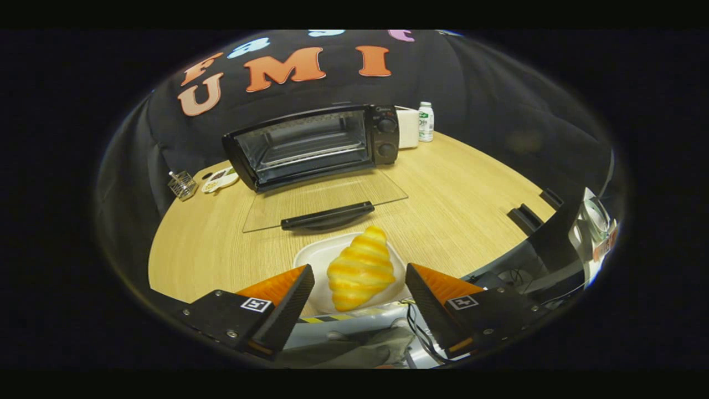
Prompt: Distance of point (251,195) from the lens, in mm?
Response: Approximately 392 millimetres.

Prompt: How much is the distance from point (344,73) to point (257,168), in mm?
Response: Approximately 669 millimetres.

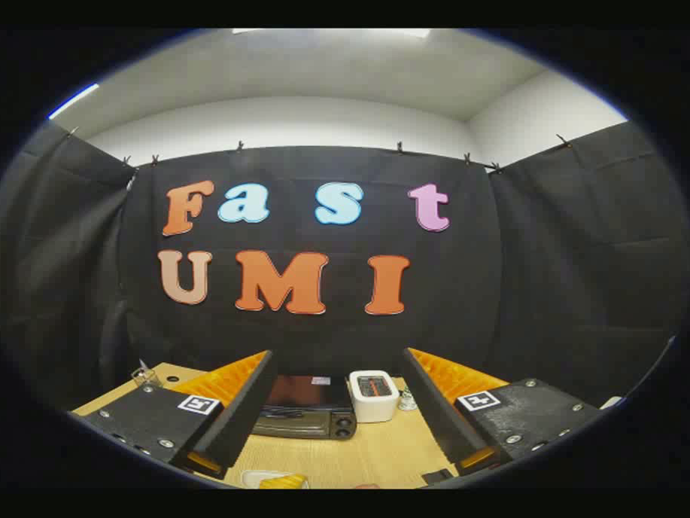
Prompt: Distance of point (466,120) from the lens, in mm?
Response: Approximately 1867 millimetres.

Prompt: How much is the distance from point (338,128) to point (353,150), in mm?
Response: Approximately 844 millimetres.

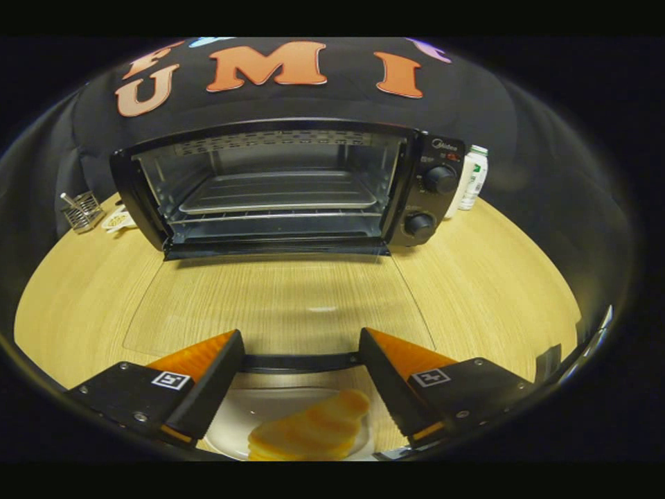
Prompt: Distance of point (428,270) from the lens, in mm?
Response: Approximately 290 millimetres.

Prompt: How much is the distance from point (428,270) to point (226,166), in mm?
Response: Approximately 422 millimetres.

